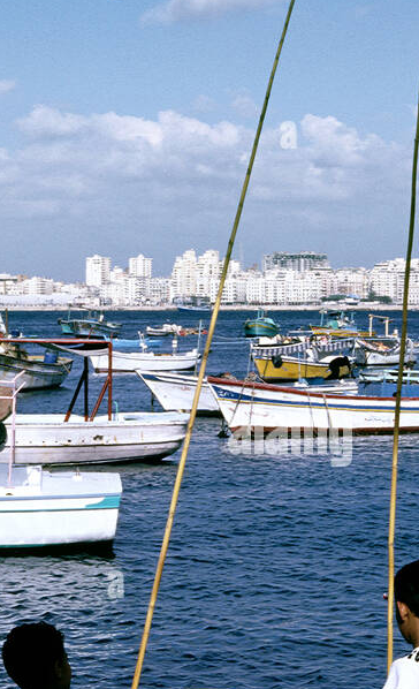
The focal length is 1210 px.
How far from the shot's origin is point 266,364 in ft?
200

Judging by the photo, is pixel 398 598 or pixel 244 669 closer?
pixel 398 598

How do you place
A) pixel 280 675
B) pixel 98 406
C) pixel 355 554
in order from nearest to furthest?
1. pixel 280 675
2. pixel 355 554
3. pixel 98 406

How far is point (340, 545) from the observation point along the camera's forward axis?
25.6 m

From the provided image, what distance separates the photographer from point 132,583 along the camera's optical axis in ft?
71.5

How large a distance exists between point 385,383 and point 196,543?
40.4 m

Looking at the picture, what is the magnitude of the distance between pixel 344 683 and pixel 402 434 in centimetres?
3503

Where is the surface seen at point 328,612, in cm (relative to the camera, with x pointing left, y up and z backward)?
(-190, -428, -1909)

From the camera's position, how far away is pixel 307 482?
121 feet

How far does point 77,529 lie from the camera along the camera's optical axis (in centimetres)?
2339

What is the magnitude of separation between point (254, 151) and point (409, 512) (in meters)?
25.3

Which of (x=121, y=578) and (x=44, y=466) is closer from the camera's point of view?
(x=121, y=578)

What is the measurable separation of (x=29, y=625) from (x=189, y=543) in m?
21.8

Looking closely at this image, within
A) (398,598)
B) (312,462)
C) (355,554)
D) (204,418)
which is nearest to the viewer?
(398,598)

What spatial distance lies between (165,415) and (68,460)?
3.39 meters

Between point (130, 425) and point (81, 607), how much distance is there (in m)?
16.7

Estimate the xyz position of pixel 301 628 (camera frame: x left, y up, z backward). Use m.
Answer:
(-1.37, -4.27, -17.93)

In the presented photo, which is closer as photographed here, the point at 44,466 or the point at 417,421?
the point at 44,466

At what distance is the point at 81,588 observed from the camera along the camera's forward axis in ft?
69.2

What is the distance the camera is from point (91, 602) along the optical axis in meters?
20.1

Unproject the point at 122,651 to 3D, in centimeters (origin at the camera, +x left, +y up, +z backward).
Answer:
(124, -434, -1694)

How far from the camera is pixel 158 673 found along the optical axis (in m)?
15.7

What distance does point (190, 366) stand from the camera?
6229cm
